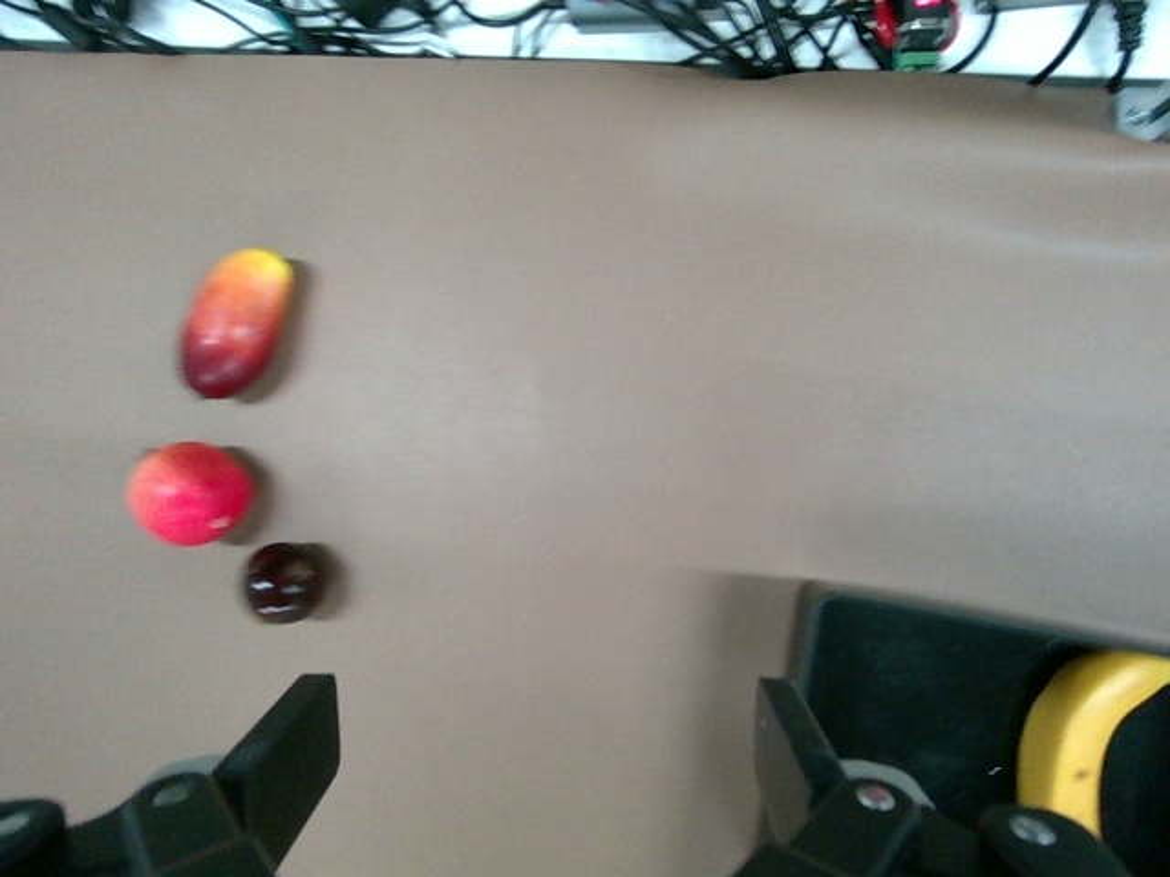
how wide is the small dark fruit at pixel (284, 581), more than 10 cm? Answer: no
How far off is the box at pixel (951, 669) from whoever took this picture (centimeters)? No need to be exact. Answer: 49
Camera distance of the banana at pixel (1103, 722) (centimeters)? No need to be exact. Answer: 45
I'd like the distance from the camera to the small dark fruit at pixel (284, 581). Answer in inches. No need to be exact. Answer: 20
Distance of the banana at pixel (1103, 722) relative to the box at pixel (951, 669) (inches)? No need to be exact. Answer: 4
